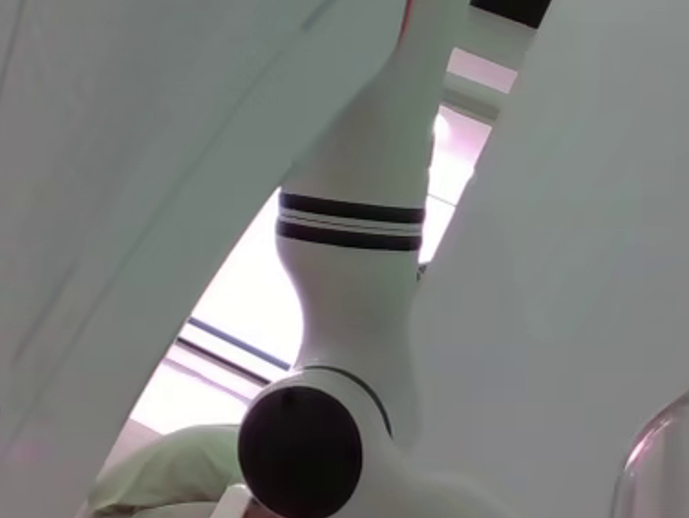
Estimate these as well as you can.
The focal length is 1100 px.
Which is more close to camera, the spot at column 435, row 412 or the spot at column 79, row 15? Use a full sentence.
Checking the spot at column 435, row 412 against the spot at column 79, row 15, the one with less depth is the spot at column 79, row 15.

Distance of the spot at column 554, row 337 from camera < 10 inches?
no

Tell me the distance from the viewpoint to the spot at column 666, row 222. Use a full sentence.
The z-distance from the camera to the spot at column 666, row 222 is 28 inches.

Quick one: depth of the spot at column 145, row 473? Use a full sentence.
The distance from the camera to the spot at column 145, row 473 comes out to 81 inches.

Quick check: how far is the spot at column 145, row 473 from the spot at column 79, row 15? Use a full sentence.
The segment joining the spot at column 145, row 473 and the spot at column 79, row 15 has a length of 76 inches.

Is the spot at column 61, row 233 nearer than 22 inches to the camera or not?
yes

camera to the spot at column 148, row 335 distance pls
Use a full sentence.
The camera is separated from the spot at column 148, row 335 by 12 inches.

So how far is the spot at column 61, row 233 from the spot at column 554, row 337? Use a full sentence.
distance from the spot at column 61, row 233 to the spot at column 554, row 337 is roughly 21 inches

